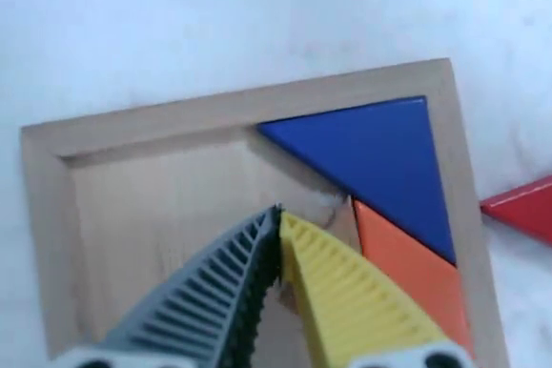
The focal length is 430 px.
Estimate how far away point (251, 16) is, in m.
0.131
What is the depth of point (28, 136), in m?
0.119
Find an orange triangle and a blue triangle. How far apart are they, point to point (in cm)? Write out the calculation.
Orange triangle: pixel (424, 275), depth ≈ 11.9 cm
Blue triangle: pixel (374, 150), depth ≈ 12.1 cm
Offset across the image ≈ 3.7 cm
Depth offset = 12.1 - 11.9 = 0.2 cm
Distance = √(offset across the image² + depth offset²) = √(3.7² + 0.2²) = 3.7 cm
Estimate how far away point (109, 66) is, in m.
0.128
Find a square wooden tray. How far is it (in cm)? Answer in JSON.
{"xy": [134, 188], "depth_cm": 12.4}
